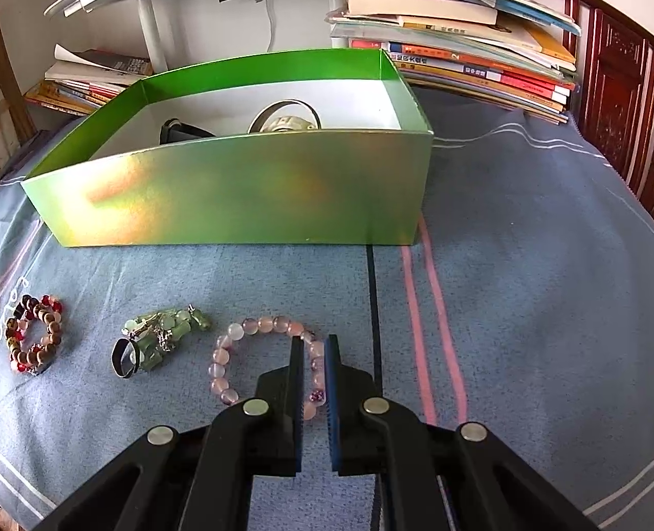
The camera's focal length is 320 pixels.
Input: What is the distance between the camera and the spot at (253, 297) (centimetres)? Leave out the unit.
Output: 16.7
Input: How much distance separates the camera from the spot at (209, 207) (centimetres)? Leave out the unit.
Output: 16.6
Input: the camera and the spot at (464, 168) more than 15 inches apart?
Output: no
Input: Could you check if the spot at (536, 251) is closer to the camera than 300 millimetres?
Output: yes
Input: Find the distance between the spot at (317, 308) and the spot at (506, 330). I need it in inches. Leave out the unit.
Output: 4.0
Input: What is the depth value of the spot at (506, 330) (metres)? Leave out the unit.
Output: 0.144
